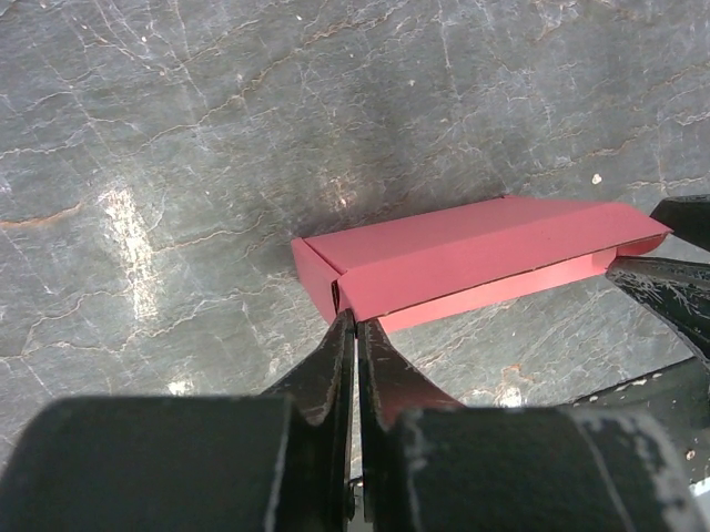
> Relative to where the hand is now, is the paper box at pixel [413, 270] left or right? Tell me briefly.
Going by the photo, right.
> Camera-to-paper box range, in inches? Answer in a sentence.
I'd say 6 inches.
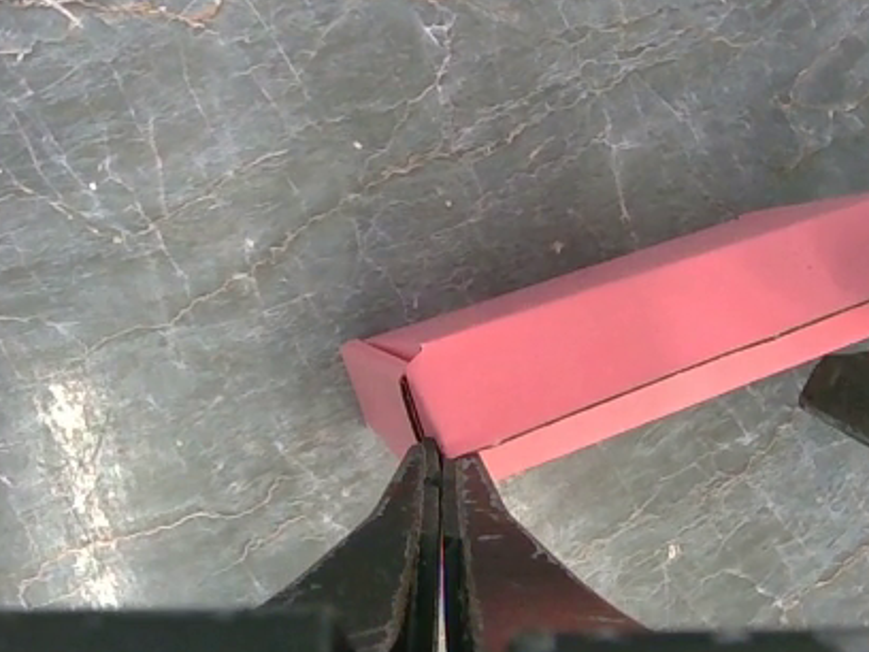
> Relative to where the hand is now, is the paper box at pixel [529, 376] left or right? Tell me briefly.
Going by the photo, right.
> Camera-to-paper box range, in inches? Answer in a sentence.
I'd say 6 inches.
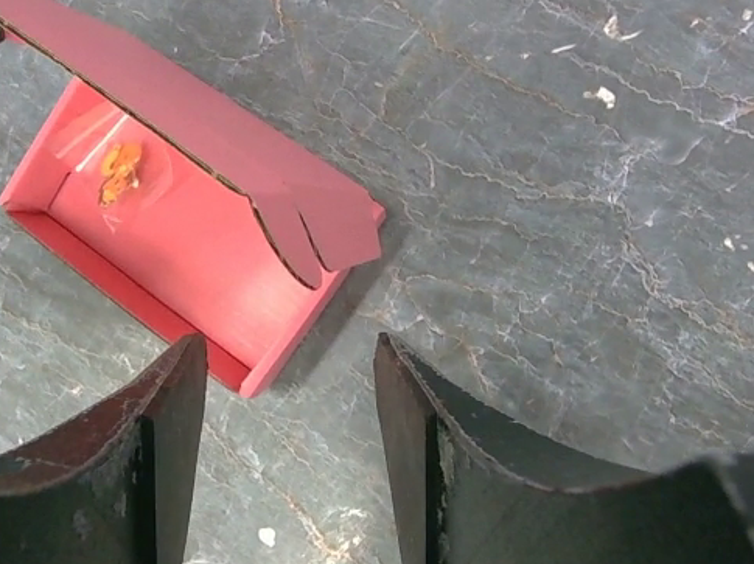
> Relative to where the hand is now, is the paper box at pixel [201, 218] left or right? Tell me briefly.
Going by the photo, left.
> Camera-to-paper box range, in inches? Answer in a sentence.
I'd say 10 inches.
